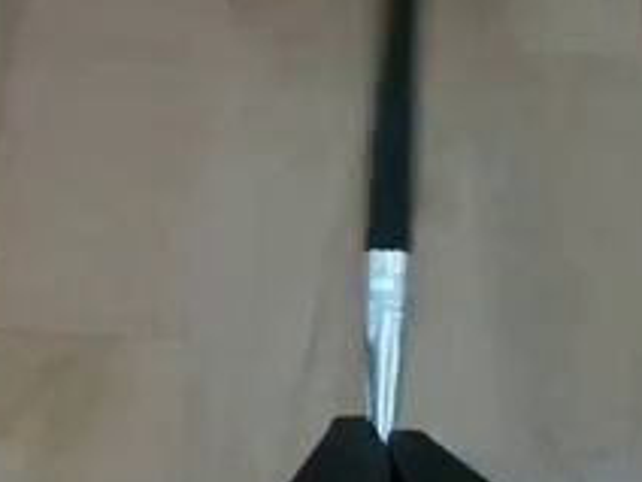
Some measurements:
> Find which of the surface at (464, 7) and the surface at (1, 462) lies farther from the camera.
Options: the surface at (464, 7) | the surface at (1, 462)
the surface at (464, 7)
> Give me the range from the camera to the surface at (579, 241).
Options: 2.9 inches | 1.6 inches | 5.3 inches | 9.7 inches
5.3 inches
> Say the depth of the surface at (225, 25).
Options: 9.4 inches | 6.0 inches
6.0 inches
> The surface at (322, 465) or the surface at (40, 325), farther from camera?
Options: the surface at (322, 465) | the surface at (40, 325)
the surface at (40, 325)
> How far away from the viewer does the surface at (337, 131) sit?
Options: 3.3 inches | 5.7 inches
5.7 inches
